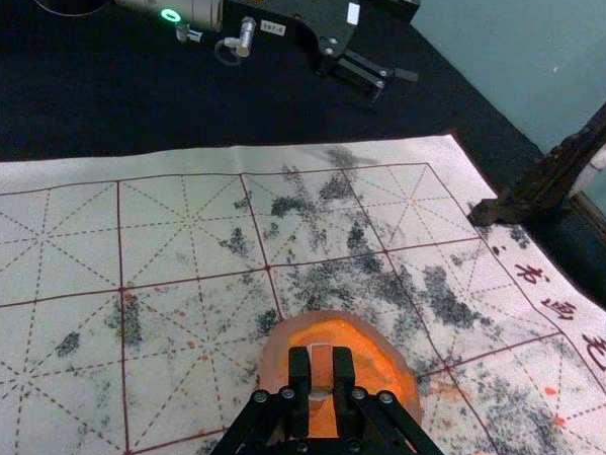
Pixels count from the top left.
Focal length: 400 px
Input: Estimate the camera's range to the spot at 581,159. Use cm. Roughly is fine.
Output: 30 cm.
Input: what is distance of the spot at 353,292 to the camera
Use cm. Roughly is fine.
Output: 29 cm.
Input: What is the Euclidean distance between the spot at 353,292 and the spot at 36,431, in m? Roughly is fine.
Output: 0.20 m.
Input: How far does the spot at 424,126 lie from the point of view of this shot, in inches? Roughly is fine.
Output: 18 in.
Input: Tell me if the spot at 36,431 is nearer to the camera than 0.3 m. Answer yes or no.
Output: Yes.
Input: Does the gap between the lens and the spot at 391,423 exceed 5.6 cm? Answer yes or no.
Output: Yes.
